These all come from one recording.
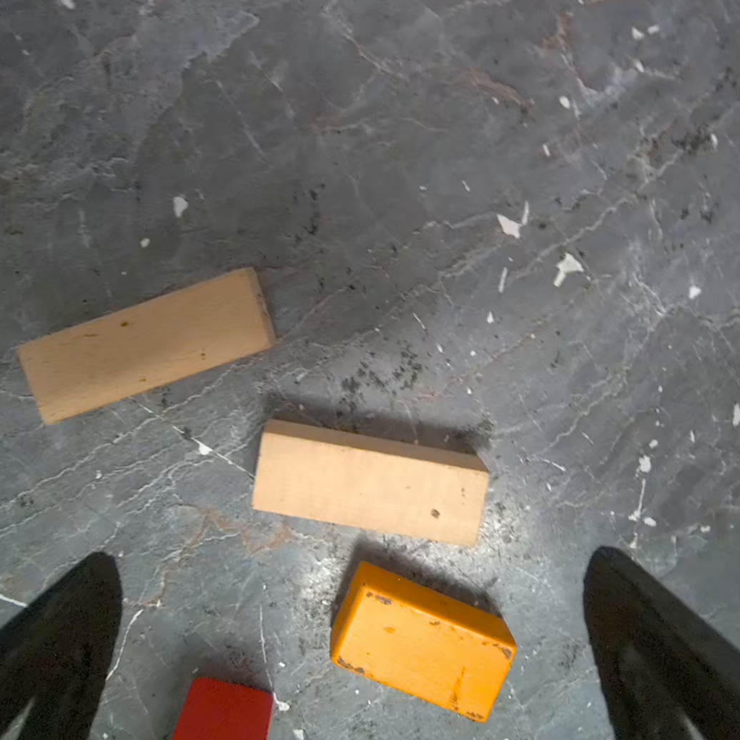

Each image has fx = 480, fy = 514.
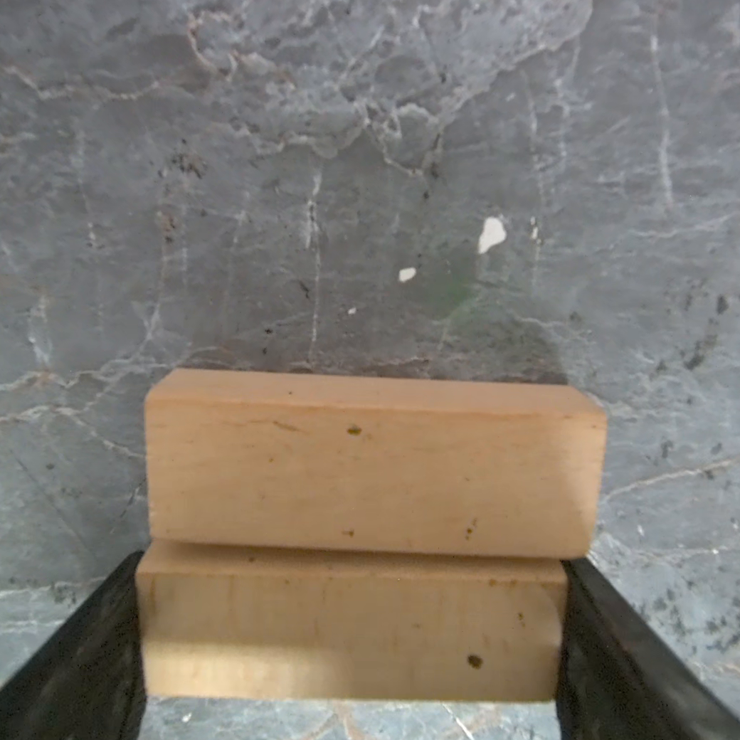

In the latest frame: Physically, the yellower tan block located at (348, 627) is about 7.2 cm in length.
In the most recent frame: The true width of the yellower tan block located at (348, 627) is 2.4 cm.
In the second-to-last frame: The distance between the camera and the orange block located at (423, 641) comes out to 16.0 cm.
